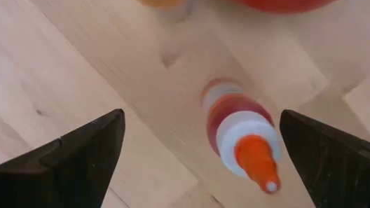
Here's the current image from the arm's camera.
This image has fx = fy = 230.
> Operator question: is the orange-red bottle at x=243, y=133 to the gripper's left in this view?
No.
